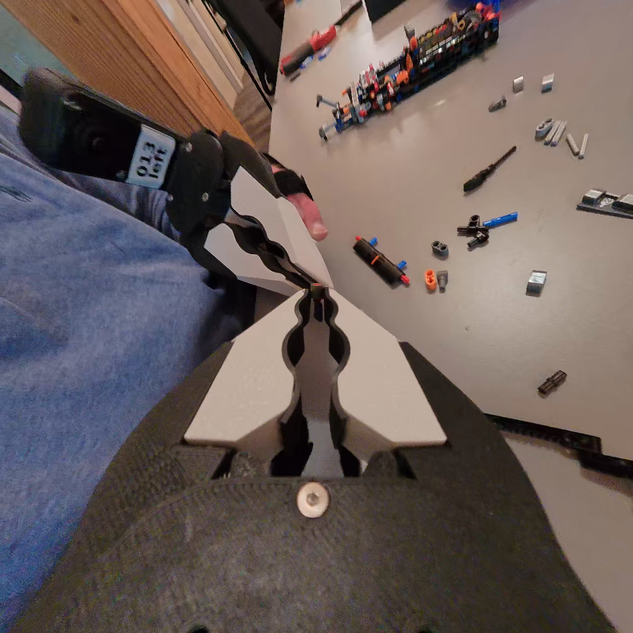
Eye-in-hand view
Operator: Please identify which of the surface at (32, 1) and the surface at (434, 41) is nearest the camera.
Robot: The surface at (434, 41).
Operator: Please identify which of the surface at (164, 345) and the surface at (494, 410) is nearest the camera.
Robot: The surface at (494, 410).
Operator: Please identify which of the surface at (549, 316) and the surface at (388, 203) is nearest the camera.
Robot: The surface at (549, 316).
